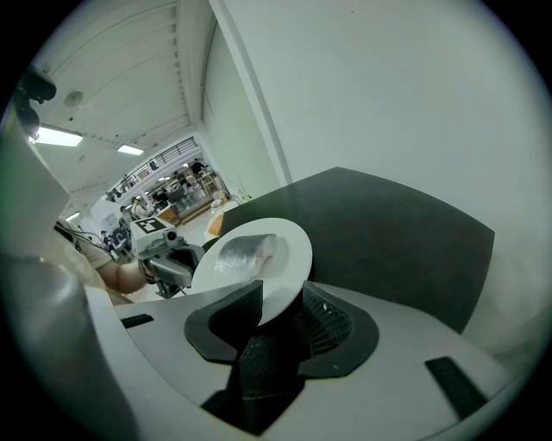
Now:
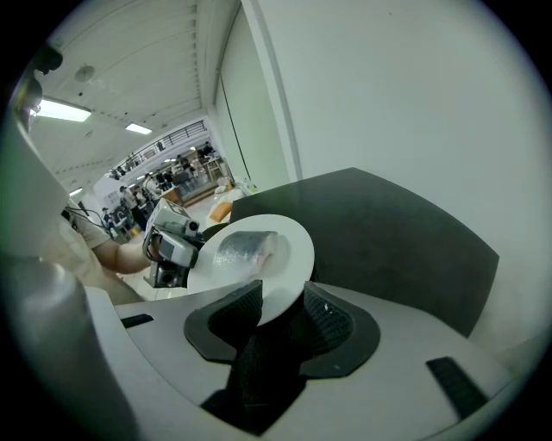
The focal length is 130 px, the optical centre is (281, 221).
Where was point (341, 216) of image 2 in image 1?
[332, 214]
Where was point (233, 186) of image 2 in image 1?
[228, 198]
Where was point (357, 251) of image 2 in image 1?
[352, 246]
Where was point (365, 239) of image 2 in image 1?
[358, 232]
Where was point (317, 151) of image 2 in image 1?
[305, 154]
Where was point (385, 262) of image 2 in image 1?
[381, 253]
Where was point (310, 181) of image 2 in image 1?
[299, 183]
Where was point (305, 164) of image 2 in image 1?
[293, 167]
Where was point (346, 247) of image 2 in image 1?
[340, 243]
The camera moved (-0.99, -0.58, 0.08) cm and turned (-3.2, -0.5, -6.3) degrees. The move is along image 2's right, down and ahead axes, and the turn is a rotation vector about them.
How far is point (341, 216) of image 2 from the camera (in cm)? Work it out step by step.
Match in image 1: (332, 214)
Lens distortion: small
Without the rotation = (332, 214) rotated by (3.2, 0.5, 6.3) degrees = (334, 212)
Parallax in x = 334 - 341 = -7 px, too small to triangulate
Depth: about 19.5 cm
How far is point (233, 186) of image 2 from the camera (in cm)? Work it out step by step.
Match in image 1: (228, 198)
Lens distortion: small
Without the rotation = (228, 198) rotated by (3.2, 0.5, 6.3) degrees = (232, 185)
Parallax in x = 232 - 233 = -1 px, too small to triangulate
Depth: about 261.9 cm
